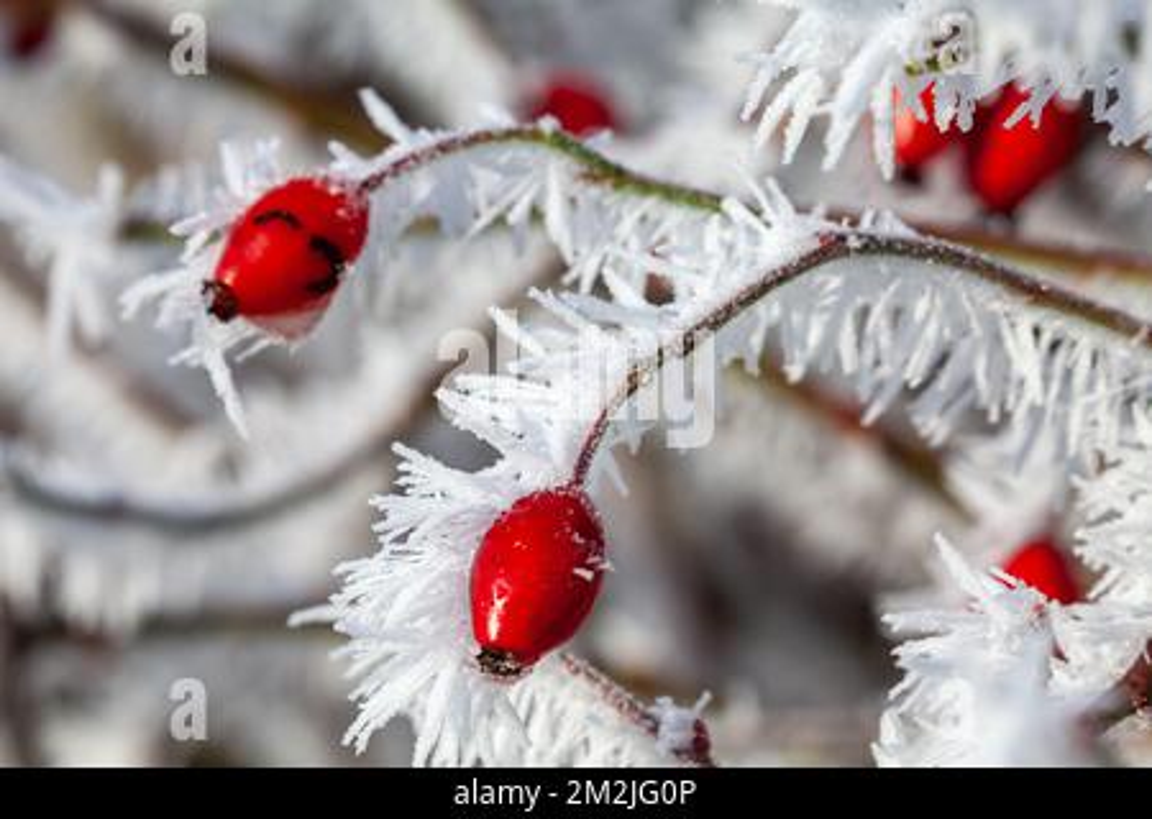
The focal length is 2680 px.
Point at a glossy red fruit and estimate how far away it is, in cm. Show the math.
Location: (536, 579)
Edge pixels: (492, 674), (574, 490)
Size in pixels = √((574 − 492)² + (674 − 490)²) = 201 px
Real size ≈ 1.8 cm
Depth = focal length × real size ÷ size in pixels = 2680 × 1.8 ÷ 201 = 24.0 cm
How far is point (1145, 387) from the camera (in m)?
0.270
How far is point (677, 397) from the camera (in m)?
0.261
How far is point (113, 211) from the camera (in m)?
0.330
